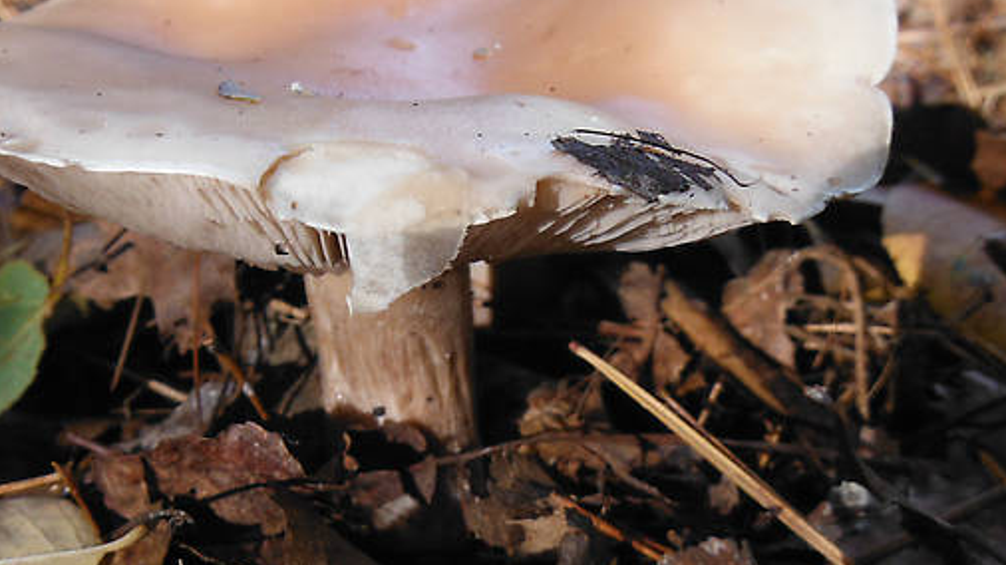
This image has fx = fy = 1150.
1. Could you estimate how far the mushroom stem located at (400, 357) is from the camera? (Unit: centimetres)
It's roughly 12.5 centimetres from the lens.
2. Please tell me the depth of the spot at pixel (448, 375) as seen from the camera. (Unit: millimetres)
I'd say 128 millimetres.
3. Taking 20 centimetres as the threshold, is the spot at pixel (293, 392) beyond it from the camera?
nope
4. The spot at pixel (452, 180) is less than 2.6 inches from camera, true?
nope
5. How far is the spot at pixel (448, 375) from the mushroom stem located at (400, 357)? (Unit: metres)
I'd say 0.006 metres.
